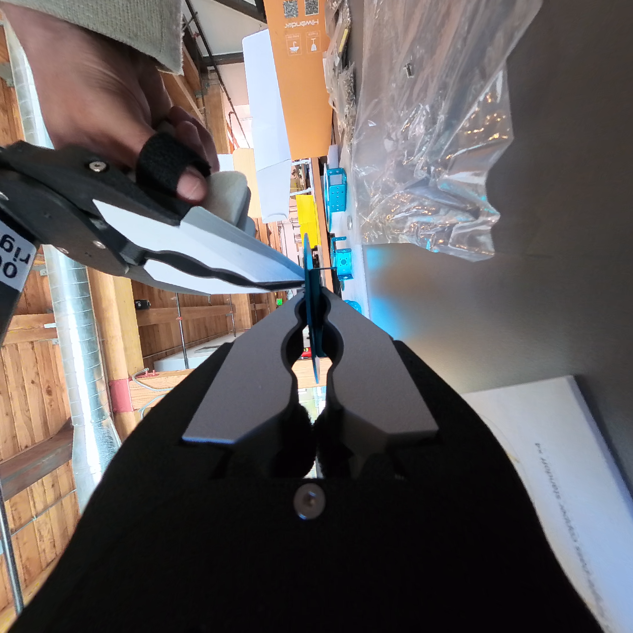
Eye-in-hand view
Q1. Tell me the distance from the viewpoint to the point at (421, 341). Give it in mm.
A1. About 182 mm

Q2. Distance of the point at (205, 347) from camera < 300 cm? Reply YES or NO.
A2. NO

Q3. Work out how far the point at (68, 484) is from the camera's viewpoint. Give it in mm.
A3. About 2610 mm

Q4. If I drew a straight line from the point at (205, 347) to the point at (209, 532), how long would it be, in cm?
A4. About 535 cm

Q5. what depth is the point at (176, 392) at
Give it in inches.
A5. About 3 in

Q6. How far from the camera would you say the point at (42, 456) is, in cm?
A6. About 212 cm

